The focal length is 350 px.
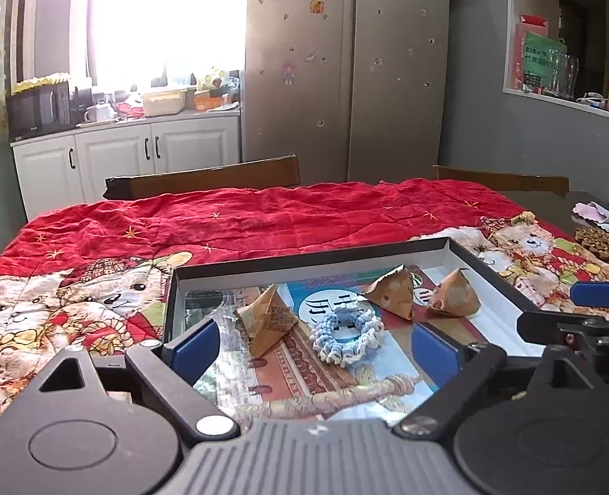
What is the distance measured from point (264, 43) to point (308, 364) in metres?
1.297

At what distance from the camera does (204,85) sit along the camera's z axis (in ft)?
5.705

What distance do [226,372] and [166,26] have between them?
2216 millimetres

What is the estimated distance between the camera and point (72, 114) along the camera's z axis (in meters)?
1.475

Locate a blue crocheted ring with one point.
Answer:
(346, 332)

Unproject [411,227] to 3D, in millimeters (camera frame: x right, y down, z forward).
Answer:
(161, -30, 514)

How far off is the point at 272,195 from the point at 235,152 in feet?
3.998

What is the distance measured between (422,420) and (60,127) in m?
2.043

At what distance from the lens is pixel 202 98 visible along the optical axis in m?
1.725

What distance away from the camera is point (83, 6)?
148.4 centimetres

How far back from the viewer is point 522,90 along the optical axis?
41.05 inches

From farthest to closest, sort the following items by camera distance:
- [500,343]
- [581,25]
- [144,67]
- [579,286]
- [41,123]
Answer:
[144,67], [41,123], [581,25], [500,343], [579,286]

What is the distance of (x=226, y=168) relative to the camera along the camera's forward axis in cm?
79.6

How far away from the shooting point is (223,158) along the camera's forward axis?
1718 millimetres

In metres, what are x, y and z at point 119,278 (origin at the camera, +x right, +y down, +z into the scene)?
(-0.218, 0.038, 0.374)

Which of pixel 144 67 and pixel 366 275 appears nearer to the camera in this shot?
pixel 366 275

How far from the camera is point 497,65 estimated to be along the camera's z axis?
3.739ft

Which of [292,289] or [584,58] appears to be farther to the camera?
[584,58]
